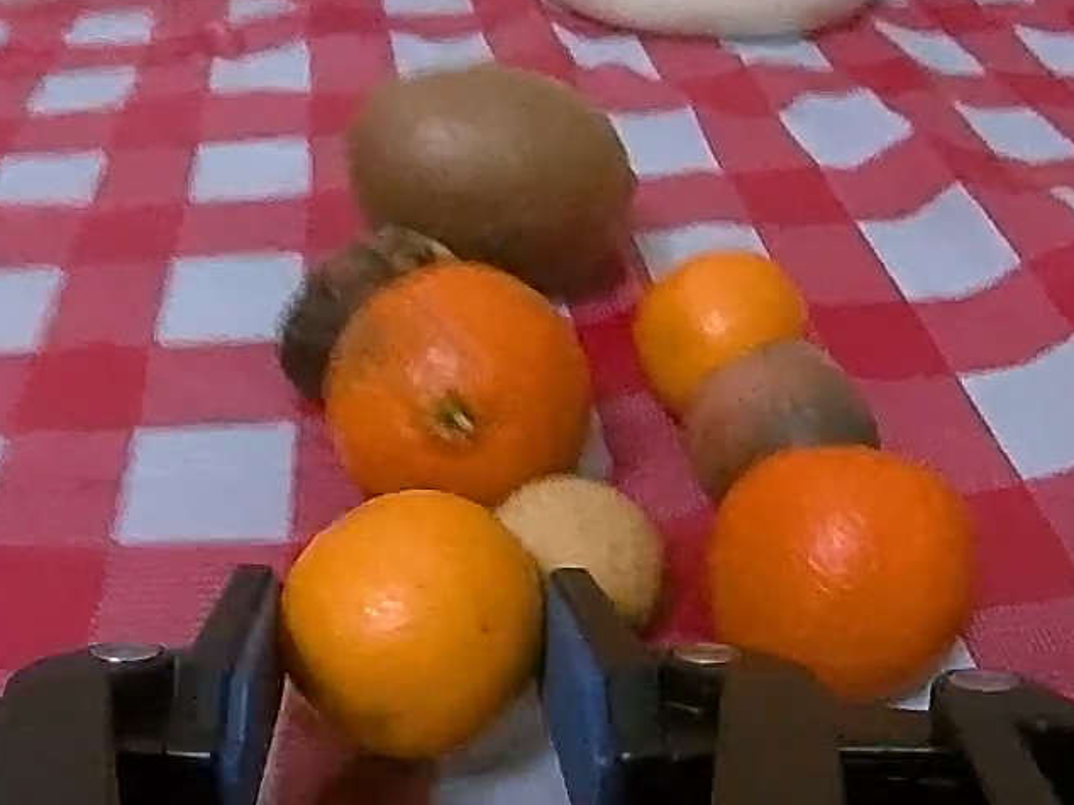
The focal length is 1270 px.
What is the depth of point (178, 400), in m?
0.24
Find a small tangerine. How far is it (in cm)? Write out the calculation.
Position in the image: (720, 321)
Opposite edges: (640, 370), (782, 271)
Apparent size = √((782 - 640)² + (370 - 271)²) = 173 px
Physical size ≈ 3.1 cm
Depth = focal length · physical size / apparent size = 1270 · 3.1 / 173 = 22.8 cm
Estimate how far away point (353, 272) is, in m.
0.23
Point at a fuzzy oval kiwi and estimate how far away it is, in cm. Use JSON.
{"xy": [492, 177], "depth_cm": 24.2}
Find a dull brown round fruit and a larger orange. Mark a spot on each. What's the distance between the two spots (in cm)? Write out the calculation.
Dull brown round fruit: at (780, 414), depth ≈ 18.9 cm
Larger orange: at (458, 380), depth ≈ 18.7 cm
Difference across the image ≈ 5.0 cm
Depth difference = 18.9 - 18.7 = 0.2 cm
Total distance = √(difference across the image² + depth difference²) = √(5.0² + 0.2²) = 5.0 cm
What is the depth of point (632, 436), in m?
0.23
